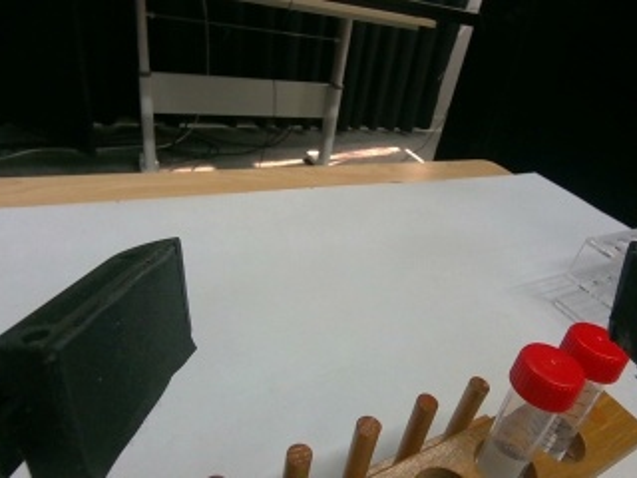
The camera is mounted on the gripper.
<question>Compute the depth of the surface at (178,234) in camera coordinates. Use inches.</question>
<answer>Somewhere near 15.2 inches.</answer>
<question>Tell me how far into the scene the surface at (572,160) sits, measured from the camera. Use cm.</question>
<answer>Somewhere near 120.4 centimeters.</answer>
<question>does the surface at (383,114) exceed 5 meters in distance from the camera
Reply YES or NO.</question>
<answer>NO</answer>
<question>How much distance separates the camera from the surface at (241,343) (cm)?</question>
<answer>Close to 29.2 centimeters.</answer>
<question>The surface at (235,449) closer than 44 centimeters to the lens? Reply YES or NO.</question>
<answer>YES</answer>
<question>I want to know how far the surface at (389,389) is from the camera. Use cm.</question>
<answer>27.6 centimeters from the camera.</answer>
